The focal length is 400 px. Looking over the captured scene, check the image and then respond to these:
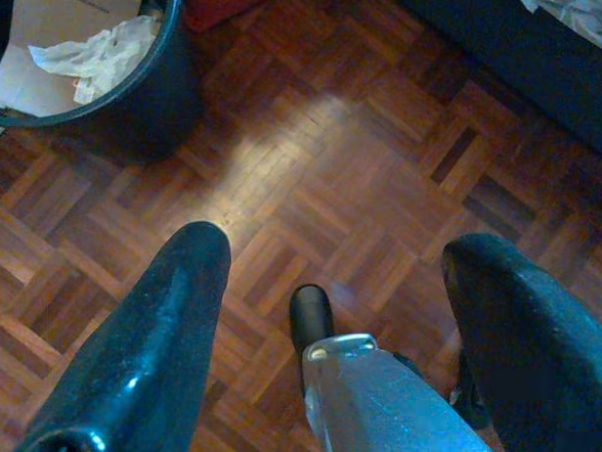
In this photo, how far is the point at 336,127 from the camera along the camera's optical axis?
2.281 feet

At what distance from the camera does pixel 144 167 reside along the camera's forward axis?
0.68 metres

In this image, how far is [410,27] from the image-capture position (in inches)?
28.15

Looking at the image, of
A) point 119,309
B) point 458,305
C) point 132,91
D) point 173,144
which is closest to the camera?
point 119,309

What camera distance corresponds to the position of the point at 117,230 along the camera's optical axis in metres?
0.67

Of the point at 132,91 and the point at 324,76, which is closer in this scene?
the point at 132,91

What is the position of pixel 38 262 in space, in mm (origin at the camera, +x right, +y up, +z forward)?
(-437, -61, 661)

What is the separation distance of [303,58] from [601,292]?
0.68 metres

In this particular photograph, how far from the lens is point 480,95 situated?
71.0cm

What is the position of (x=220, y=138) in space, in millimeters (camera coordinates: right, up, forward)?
(-140, 151, 685)

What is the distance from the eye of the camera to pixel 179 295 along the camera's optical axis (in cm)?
6.7

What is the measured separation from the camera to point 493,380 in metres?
0.08

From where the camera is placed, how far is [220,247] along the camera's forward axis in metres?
0.09

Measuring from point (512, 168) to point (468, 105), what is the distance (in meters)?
0.14

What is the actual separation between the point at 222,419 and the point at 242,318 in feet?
0.54

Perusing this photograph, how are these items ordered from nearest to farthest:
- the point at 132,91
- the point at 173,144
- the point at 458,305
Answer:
the point at 458,305, the point at 132,91, the point at 173,144

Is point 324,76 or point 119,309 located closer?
point 119,309

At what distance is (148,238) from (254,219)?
18.1 centimetres

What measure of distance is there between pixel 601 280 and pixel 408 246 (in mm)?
357

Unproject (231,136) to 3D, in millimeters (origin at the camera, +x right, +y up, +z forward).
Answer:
(-121, 155, 686)

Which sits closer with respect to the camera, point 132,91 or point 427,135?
point 132,91

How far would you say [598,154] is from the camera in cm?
70.3

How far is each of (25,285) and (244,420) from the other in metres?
0.42
